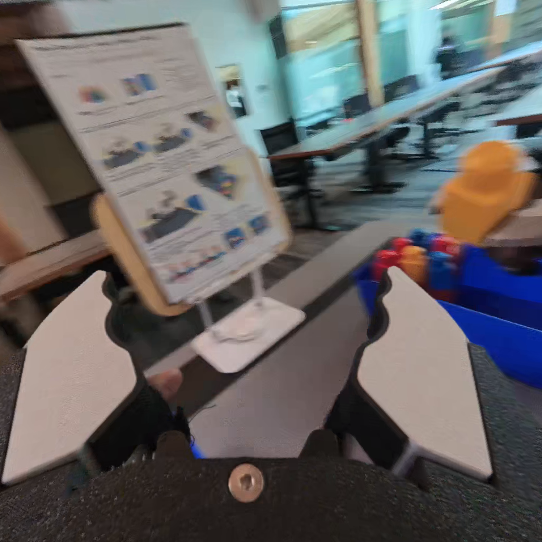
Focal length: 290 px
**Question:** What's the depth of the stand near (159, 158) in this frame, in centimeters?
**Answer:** 48.8 cm

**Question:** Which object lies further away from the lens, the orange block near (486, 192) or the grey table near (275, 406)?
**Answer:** the grey table

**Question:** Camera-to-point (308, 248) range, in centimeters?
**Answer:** 265.2 cm

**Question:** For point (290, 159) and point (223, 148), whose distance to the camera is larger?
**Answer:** point (290, 159)

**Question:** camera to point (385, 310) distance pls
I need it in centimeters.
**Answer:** 9.7 cm

